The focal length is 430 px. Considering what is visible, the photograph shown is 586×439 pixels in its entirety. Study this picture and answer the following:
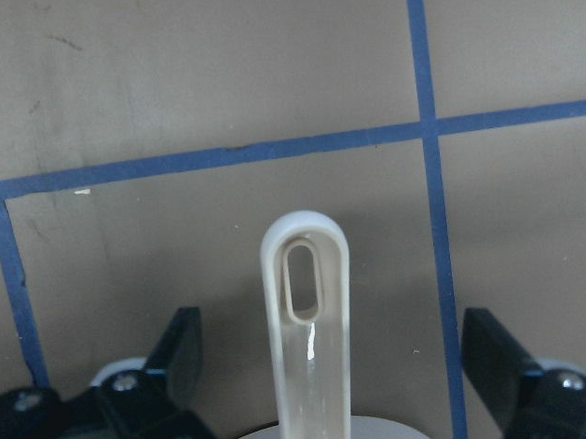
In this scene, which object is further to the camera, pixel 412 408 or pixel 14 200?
pixel 412 408

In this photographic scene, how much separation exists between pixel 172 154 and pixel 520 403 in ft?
0.631

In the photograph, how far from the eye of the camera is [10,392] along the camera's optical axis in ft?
0.324

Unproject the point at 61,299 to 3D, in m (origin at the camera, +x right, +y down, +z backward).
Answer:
(-0.124, 0.043, -0.232)

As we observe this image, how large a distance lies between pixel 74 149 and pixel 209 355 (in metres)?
0.133

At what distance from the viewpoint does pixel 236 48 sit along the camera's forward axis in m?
0.234

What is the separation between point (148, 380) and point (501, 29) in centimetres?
26.2

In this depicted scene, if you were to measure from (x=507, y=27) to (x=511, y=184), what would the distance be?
0.092m

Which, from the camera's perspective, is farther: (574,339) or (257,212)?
(574,339)

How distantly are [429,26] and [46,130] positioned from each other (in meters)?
0.217

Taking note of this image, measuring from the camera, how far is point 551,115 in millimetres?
256

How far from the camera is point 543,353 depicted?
0.267 metres

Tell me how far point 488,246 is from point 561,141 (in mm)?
78

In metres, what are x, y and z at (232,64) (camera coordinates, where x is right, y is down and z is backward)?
(-0.033, -0.084, -0.234)

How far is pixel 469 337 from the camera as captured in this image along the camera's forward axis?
140mm

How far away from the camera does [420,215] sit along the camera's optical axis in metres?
0.251

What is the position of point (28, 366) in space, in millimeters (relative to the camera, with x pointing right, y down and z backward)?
(-142, 80, -233)

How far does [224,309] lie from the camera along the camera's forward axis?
242 mm

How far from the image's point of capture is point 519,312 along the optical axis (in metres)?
0.262

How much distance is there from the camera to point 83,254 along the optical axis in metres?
0.231

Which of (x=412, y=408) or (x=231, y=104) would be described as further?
(x=412, y=408)
